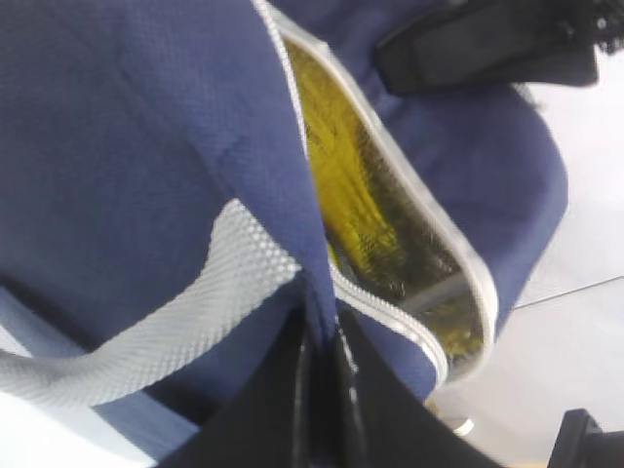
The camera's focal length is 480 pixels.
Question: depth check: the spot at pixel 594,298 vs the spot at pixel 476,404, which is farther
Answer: the spot at pixel 476,404

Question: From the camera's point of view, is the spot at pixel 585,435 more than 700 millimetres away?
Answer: no

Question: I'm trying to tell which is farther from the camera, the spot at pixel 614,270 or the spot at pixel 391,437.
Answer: the spot at pixel 614,270

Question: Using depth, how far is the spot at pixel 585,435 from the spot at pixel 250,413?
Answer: 573 millimetres

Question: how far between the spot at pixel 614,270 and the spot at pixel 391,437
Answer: 875 millimetres

